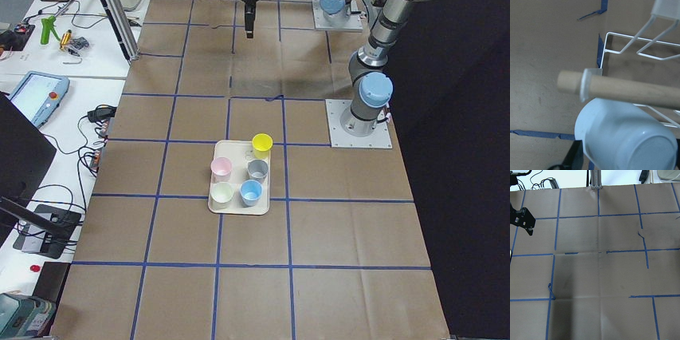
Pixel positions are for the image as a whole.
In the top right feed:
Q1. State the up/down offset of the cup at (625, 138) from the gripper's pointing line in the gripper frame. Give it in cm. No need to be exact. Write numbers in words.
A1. Up three centimetres

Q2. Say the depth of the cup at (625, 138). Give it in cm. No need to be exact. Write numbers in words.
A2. Eleven centimetres

